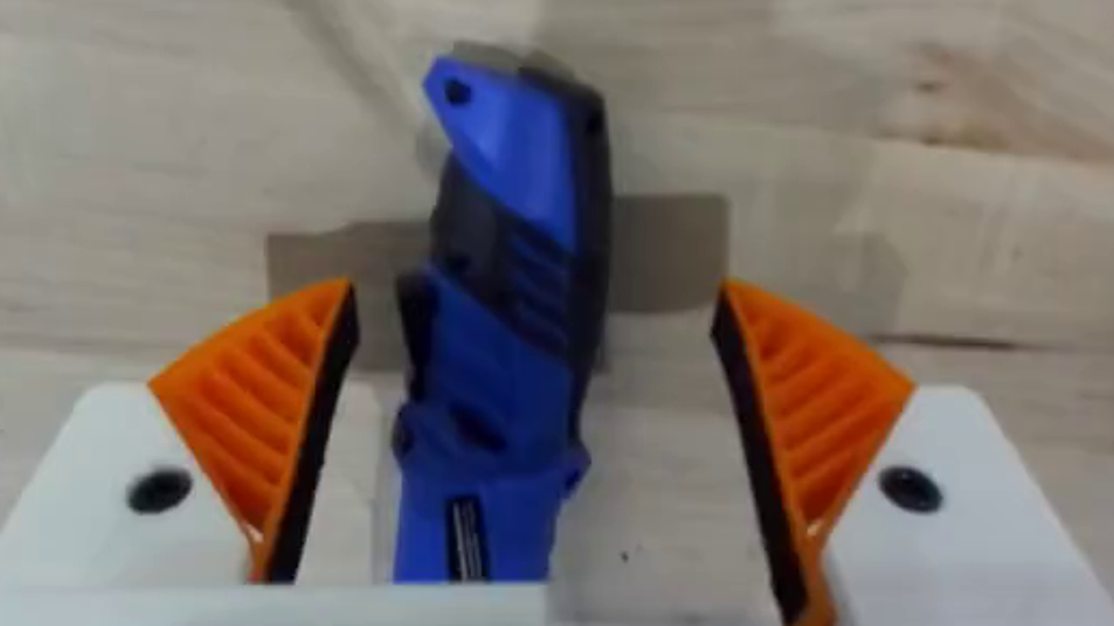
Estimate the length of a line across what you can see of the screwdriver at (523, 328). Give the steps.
True span ≈ 5.4 cm
Edge pixels: (402, 315), (600, 337)
Span in pixels = sqrt((600 - 402)^2 + (337 - 315)^2) = 199 px
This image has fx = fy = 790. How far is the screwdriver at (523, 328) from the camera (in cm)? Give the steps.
Depth = focal length * true span / span in pixels = 790 * 5.4 / 199 = 21.4 cm
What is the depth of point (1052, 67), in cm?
22.5
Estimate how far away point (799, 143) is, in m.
0.229
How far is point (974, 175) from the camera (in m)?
0.234
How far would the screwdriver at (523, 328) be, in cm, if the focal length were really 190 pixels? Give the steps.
Depth = focal length * true span / span in pixels = 190 * 5.4 / 199 = 5.2 cm
